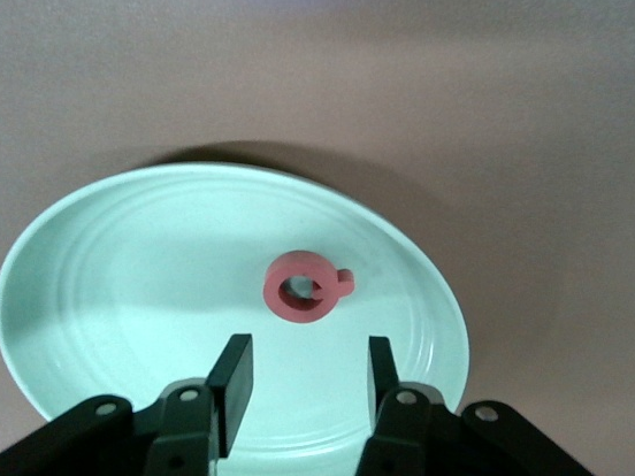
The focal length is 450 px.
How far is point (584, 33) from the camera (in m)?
0.15
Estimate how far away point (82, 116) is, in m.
0.17
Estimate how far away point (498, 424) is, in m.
0.10
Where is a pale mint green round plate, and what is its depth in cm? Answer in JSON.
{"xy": [128, 285], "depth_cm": 20.0}
